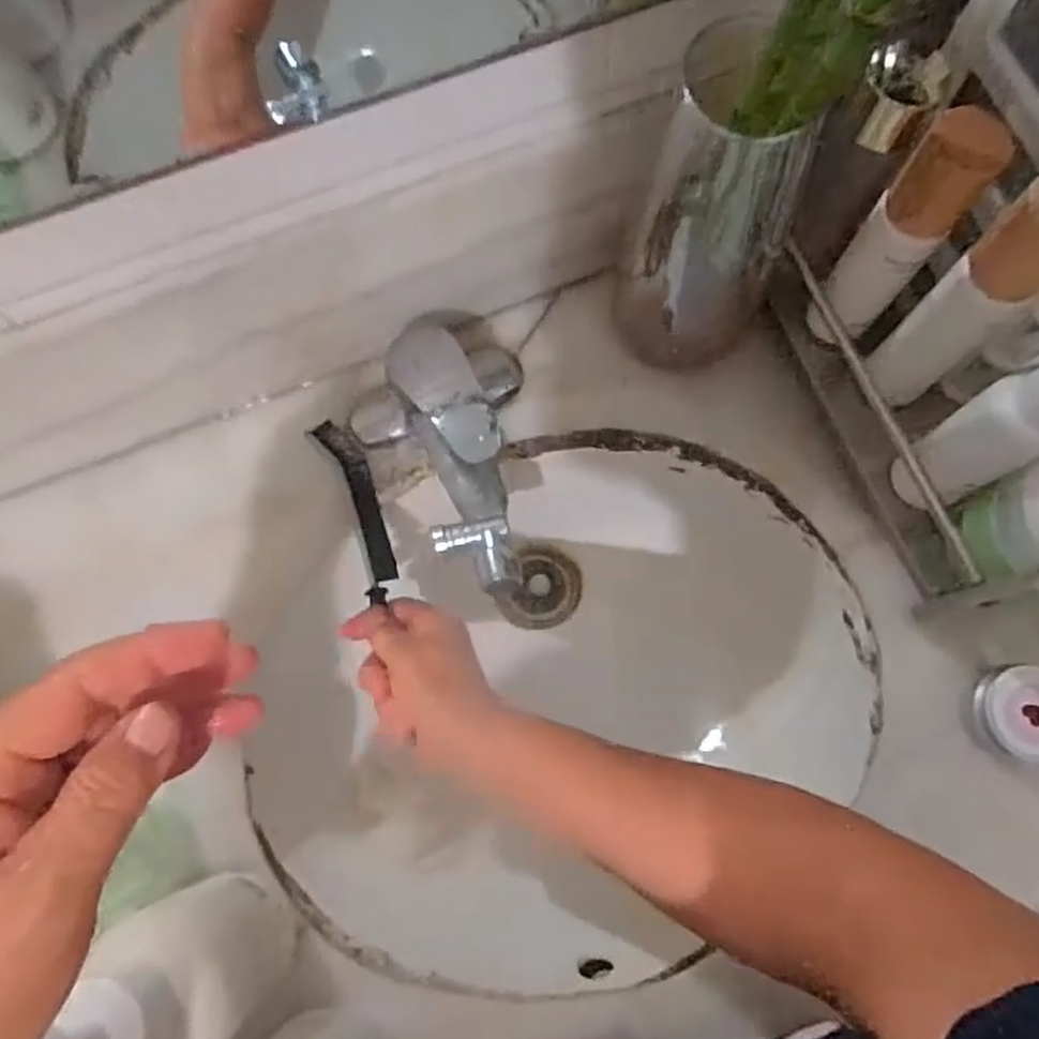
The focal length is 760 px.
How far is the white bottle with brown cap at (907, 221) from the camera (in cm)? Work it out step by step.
Endpoints: (994, 115), (831, 306)
Physical span ≈ 13.4 cm
Span in pixels = √((994 − 831)² + (306 − 115)²) = 251 px
Depth = focal length × physical span / span in pixels = 760 × 13.4 / 251 = 40.6 cm
